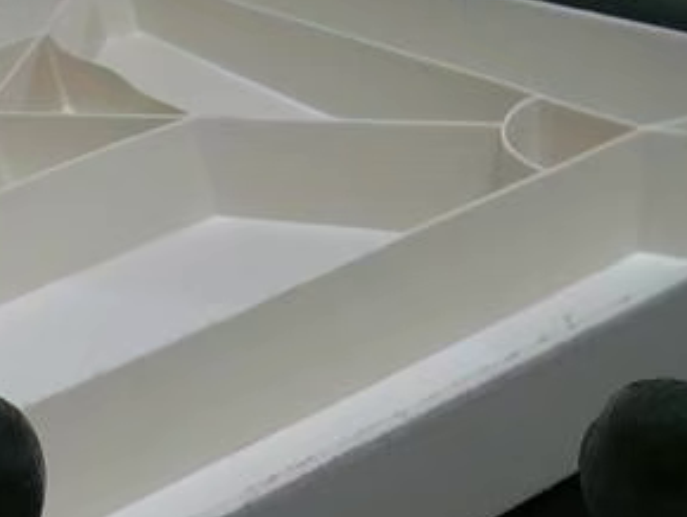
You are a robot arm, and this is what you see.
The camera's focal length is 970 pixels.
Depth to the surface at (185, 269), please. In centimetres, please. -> 27.9 centimetres
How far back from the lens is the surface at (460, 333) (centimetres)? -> 21.5 centimetres
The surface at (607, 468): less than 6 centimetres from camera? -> No
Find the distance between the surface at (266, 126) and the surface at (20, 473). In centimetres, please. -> 20.3 centimetres
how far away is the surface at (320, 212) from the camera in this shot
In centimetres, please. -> 28.8 centimetres
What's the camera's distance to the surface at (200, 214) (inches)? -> 11.9 inches
